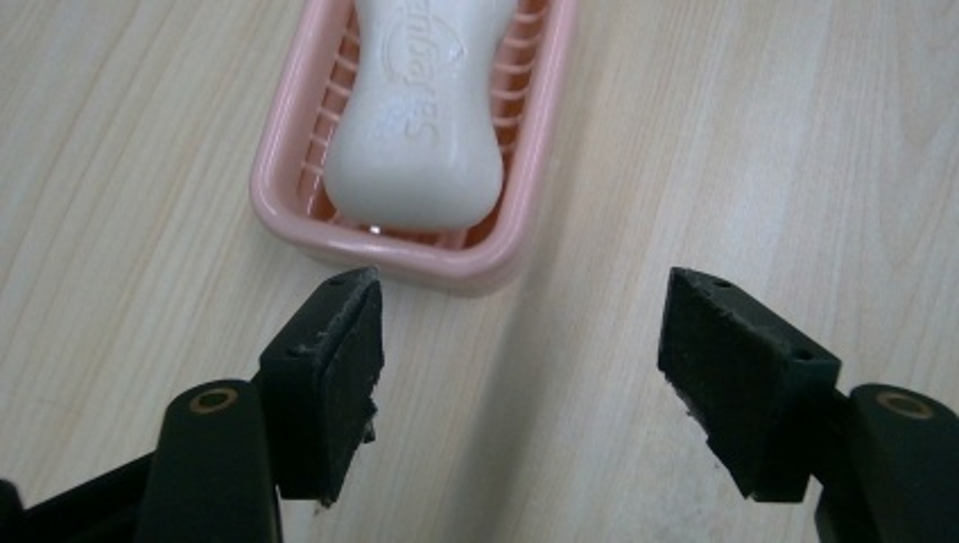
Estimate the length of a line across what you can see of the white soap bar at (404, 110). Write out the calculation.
True size ~ 4.0 cm
Edge pixels: (346, 106), (490, 117)
Size in the image = sqrt((490 - 346)**2 + (117 - 106)**2) = 144 px
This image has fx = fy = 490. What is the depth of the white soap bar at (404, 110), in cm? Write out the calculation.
Depth = focal length * true size / size in the image = 490 * 4.0 / 144 = 13.6 cm
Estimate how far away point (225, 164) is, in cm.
18.4
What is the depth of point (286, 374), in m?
0.068
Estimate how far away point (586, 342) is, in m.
0.164
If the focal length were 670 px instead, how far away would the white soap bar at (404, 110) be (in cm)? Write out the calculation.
Depth = focal length * true size / size in the image = 670 * 4.0 / 144 = 18.6 cm
